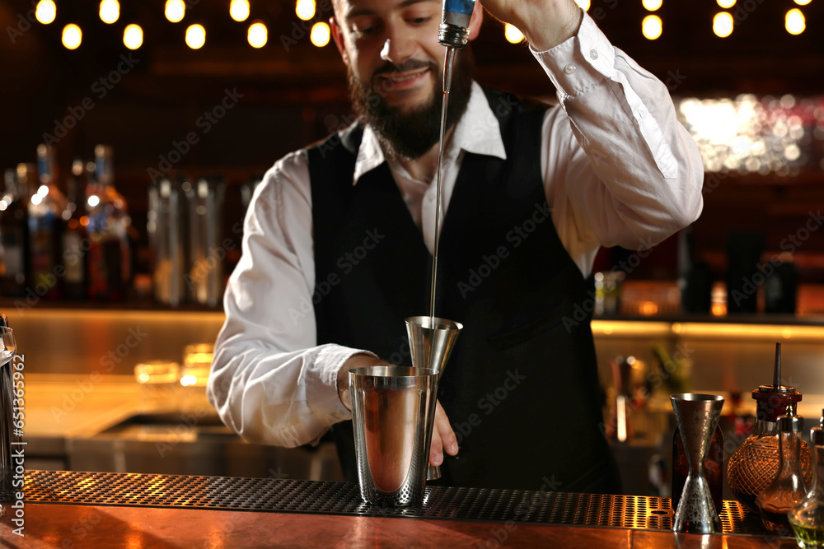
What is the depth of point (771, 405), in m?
0.938
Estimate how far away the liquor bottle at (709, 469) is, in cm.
92.5
